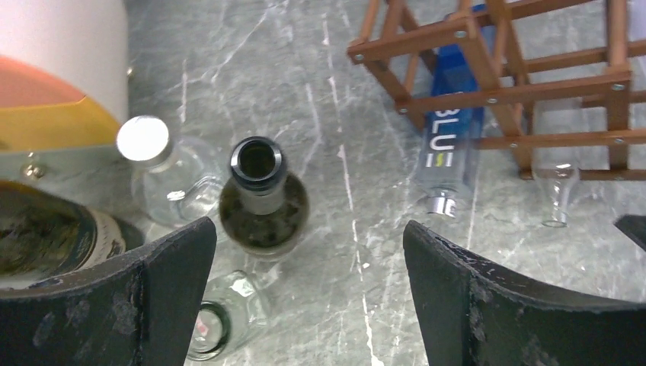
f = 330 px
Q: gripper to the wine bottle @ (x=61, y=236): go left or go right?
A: left
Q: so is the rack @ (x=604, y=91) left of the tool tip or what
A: no
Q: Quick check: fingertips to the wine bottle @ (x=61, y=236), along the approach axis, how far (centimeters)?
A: 5.0cm
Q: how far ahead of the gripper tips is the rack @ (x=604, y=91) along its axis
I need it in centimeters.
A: 18.3cm
